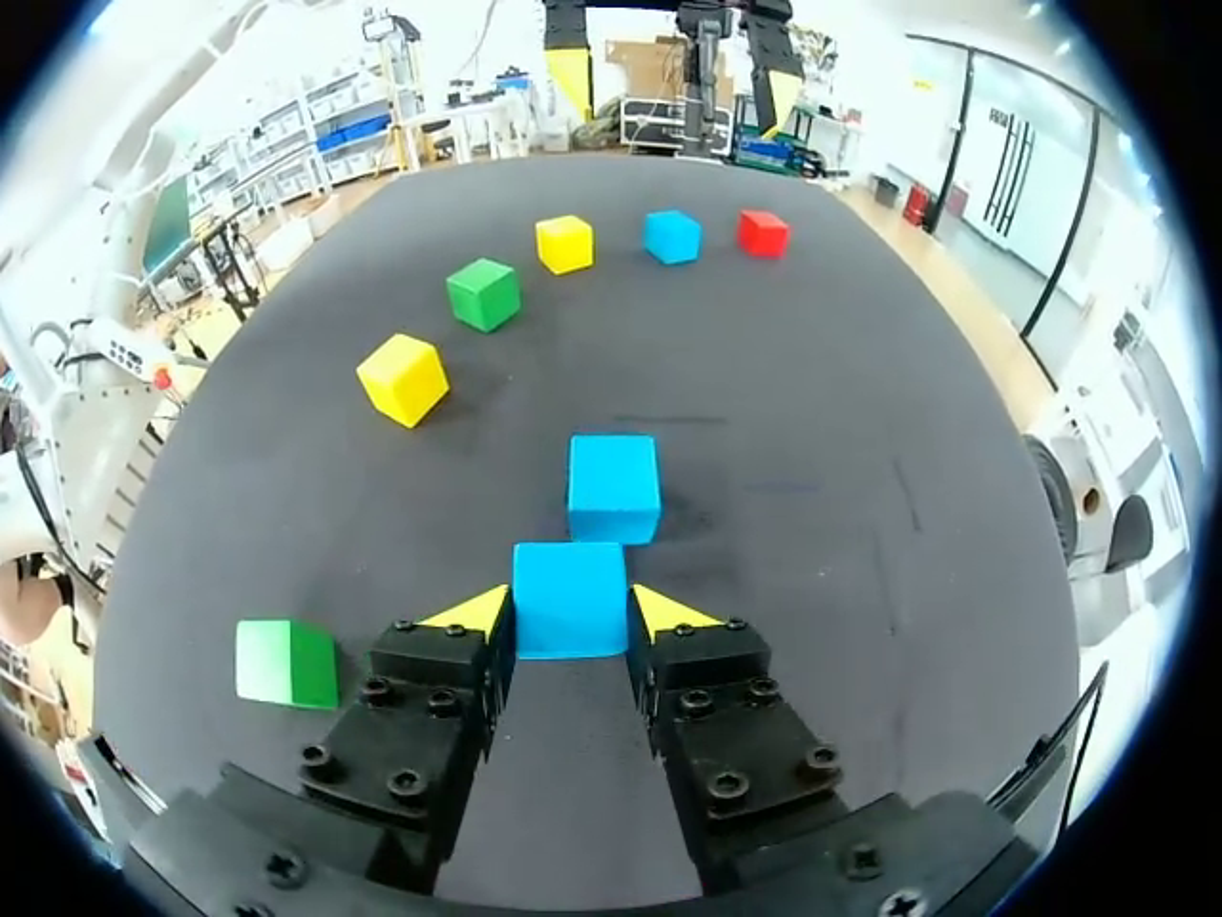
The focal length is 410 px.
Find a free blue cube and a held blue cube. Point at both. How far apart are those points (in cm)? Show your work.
Free blue cube: at (615, 486), depth ~ 13.2 cm
Held blue cube: at (568, 589), depth ~ 9.8 cm
Difference in the image plane ~ 2.7 cm
Depth difference = 13.2 - 9.8 = 3.4 cm
Total distance = sqrt(difference in the image plane**2 + depth difference**2) = sqrt(2.7**2 + 3.4**2) = 4.3 cm
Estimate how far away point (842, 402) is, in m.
0.191
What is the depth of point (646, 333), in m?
0.224
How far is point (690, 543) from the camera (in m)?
0.150
